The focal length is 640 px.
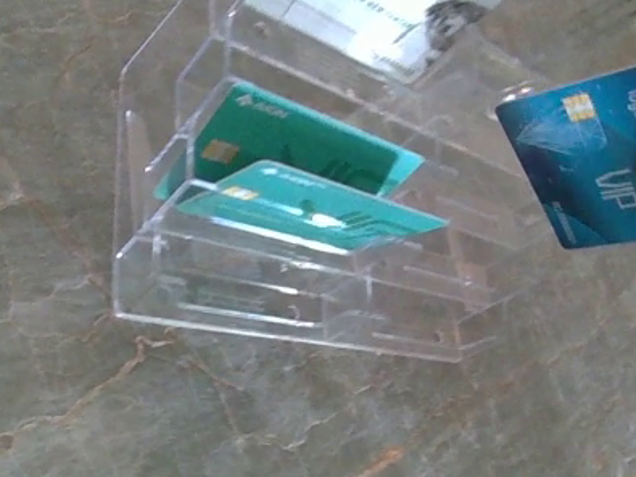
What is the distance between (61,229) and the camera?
21.7 centimetres

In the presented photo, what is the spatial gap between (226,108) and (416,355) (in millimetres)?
176

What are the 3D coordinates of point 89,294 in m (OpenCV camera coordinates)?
(-0.080, 0.019, 0.215)

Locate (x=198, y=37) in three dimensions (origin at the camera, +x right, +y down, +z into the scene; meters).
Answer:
(-0.045, -0.075, 0.239)

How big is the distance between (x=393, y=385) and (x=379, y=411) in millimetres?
17

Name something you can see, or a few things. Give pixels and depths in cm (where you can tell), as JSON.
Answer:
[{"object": "dark blue plastic card", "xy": [585, 157], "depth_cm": 24.1}, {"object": "clear plastic slotted tray", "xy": [161, 271]}]

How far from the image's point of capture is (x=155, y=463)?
0.211 meters

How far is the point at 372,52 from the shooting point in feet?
0.802

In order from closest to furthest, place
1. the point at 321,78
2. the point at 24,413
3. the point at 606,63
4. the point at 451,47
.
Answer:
the point at 24,413 < the point at 321,78 < the point at 451,47 < the point at 606,63

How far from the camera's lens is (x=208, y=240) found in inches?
8.86

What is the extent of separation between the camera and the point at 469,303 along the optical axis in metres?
0.332

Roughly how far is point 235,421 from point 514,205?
17.2 centimetres

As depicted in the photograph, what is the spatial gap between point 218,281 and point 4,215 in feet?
0.273

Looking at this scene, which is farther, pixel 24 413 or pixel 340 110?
pixel 340 110

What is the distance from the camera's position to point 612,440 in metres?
0.427

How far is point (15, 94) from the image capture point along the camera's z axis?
22.2cm

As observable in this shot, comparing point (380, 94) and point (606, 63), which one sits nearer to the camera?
point (380, 94)

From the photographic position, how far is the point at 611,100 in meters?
0.217
